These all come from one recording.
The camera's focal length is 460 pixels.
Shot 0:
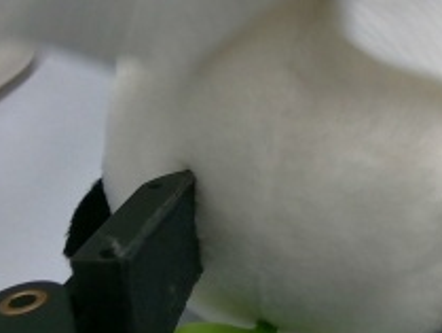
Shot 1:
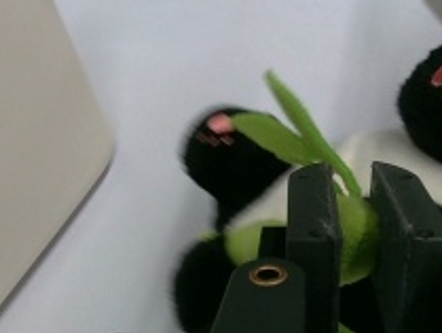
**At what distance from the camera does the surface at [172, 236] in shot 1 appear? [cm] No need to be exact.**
29 centimeters

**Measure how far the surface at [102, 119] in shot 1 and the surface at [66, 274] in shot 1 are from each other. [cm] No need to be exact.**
9 centimeters

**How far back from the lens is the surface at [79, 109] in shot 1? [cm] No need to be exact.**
28 centimeters

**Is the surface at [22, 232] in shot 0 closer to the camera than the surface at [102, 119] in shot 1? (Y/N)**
Y

